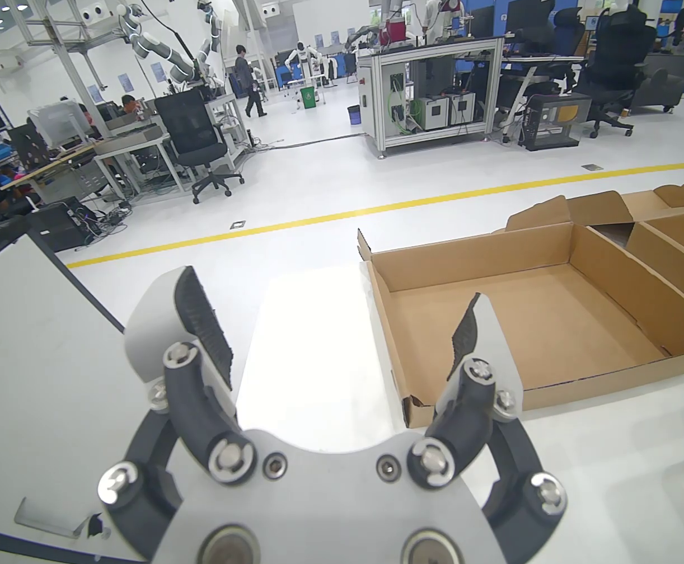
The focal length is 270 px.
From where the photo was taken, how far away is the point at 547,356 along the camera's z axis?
1.011 feet

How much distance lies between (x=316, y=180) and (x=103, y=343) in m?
2.532

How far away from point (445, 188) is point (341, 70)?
5.803 metres

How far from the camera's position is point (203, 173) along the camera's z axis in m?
3.179

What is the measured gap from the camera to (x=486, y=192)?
203.3cm

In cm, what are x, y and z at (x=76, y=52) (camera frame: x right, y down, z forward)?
(-354.9, -308.2, 302.0)

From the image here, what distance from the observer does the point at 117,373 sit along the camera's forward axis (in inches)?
19.13

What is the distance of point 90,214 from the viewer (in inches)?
103.95

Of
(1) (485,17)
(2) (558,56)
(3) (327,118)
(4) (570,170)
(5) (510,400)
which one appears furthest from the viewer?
(3) (327,118)

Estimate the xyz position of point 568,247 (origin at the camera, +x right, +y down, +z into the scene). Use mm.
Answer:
(347, -53, 406)

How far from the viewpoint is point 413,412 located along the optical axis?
0.791 ft

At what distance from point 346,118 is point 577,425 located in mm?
5062

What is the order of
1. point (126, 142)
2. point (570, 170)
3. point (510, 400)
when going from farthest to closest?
point (126, 142)
point (570, 170)
point (510, 400)

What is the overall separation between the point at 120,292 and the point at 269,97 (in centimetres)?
653.5

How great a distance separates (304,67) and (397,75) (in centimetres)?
485.5

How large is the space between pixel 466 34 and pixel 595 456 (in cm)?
384.0

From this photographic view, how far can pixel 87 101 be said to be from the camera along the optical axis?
316.0 centimetres

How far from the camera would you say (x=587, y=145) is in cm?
244.6

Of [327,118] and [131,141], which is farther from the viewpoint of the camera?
[327,118]

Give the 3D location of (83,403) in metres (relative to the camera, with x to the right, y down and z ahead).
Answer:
(-0.430, 0.203, 0.401)

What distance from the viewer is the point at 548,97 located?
2336mm

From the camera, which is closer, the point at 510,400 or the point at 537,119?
the point at 510,400

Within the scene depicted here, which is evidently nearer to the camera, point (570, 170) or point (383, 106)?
point (570, 170)
